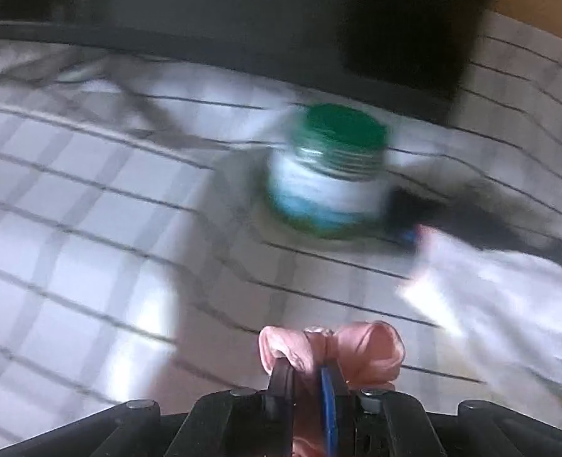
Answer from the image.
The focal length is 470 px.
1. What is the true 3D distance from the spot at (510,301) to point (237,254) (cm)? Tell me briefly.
I get 17.0 cm.
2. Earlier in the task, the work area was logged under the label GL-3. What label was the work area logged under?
GL-3
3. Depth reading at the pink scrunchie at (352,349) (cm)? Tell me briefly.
Looks like 14.8 cm.
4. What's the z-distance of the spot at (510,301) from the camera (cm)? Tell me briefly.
26.2 cm from the camera.
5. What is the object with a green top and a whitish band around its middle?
It is a small jar with a lid.
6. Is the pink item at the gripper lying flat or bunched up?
Bunched up
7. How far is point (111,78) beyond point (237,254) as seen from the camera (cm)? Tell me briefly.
I'd say 11.3 cm.
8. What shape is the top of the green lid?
Round
